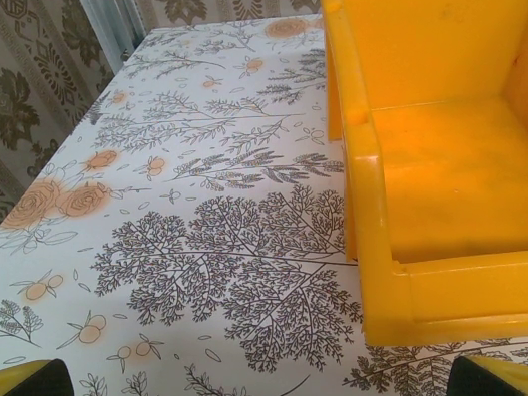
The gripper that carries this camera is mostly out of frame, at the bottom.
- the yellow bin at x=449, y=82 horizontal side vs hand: right
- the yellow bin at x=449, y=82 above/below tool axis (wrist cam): 0.052 m up
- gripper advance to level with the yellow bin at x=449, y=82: 0.186 m
